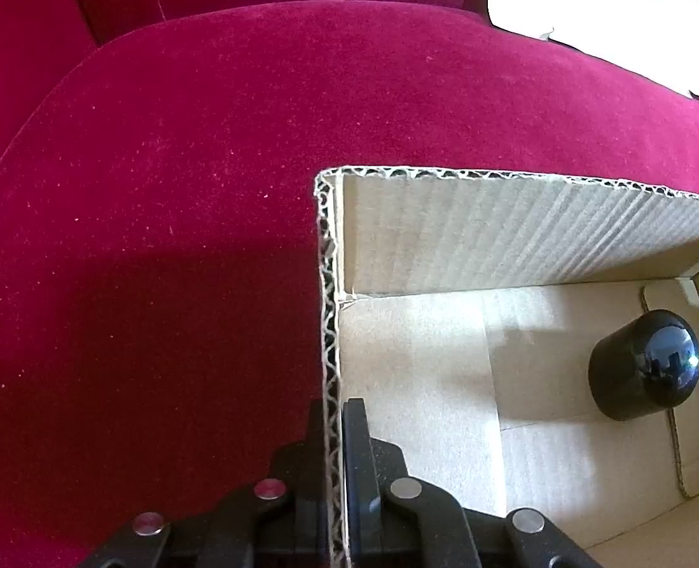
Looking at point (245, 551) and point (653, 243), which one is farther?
point (653, 243)

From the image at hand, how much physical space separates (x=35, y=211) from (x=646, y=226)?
402 millimetres

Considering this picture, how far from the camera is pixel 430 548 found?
6.1 centimetres

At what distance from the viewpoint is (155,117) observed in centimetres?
27.0

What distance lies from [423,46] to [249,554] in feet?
1.245

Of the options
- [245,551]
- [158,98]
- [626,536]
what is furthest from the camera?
[158,98]

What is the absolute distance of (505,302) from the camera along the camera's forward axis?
0.568ft

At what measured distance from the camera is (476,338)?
0.167m

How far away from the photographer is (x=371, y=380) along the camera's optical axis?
15.9 centimetres

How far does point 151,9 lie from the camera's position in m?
0.370

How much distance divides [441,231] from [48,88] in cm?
46.5

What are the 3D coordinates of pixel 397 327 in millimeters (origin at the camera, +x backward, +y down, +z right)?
(-170, 19, 21)

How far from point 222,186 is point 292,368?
127mm

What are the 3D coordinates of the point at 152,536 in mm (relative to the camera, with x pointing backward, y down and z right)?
(-60, 51, -40)

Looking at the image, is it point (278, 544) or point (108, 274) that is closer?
point (278, 544)

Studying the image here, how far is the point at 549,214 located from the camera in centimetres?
14.8

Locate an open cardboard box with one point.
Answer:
[531, 228]

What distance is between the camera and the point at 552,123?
26.6 centimetres
